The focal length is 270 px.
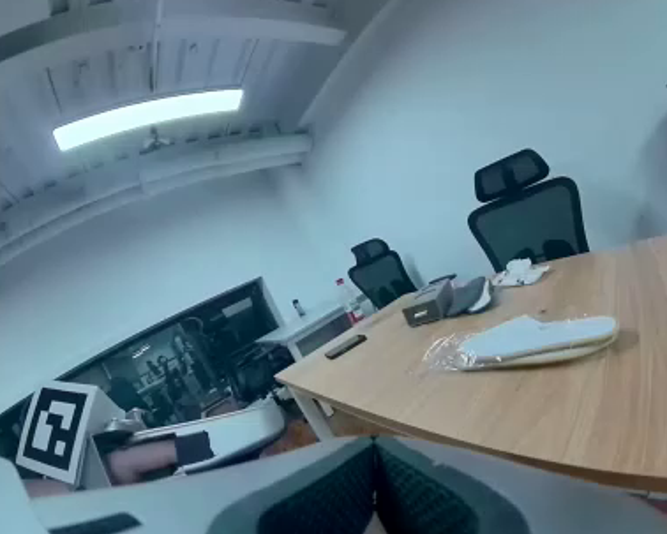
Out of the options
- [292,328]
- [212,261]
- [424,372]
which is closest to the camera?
[424,372]

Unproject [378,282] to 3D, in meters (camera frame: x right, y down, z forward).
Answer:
(0.346, 0.119, 2.039)

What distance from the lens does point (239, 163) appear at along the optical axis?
2623mm

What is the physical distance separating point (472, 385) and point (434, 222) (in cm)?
179.2

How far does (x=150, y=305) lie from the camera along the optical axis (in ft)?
8.251

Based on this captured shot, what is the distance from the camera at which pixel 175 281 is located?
2.666 metres

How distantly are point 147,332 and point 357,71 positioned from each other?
3.130 metres

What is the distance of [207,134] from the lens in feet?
9.318

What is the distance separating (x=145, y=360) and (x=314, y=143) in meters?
2.865

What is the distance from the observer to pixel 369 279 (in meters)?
2.032

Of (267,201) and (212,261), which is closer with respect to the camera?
(212,261)

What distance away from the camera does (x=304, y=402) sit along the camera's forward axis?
3.277 ft

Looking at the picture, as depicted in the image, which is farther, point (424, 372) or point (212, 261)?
point (212, 261)

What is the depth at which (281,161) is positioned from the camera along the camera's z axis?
2.916 meters

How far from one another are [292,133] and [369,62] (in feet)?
3.981

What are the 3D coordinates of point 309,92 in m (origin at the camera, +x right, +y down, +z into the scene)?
(-0.264, -1.712, 2.462)

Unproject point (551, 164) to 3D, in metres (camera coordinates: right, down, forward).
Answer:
(1.195, -0.631, 1.198)

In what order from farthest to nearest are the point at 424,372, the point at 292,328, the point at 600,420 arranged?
1. the point at 292,328
2. the point at 424,372
3. the point at 600,420

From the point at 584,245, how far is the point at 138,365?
11.969 feet

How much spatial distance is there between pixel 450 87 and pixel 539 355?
6.021 ft

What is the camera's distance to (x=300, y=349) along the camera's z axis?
2.324 meters

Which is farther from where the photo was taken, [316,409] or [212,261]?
[212,261]

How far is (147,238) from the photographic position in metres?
2.645
